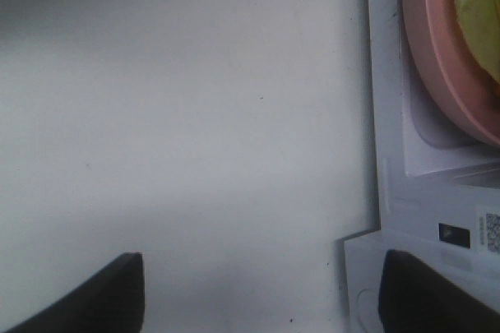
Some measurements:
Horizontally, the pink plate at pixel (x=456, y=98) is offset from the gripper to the right.
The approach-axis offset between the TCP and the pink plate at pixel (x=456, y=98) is 13.9cm.
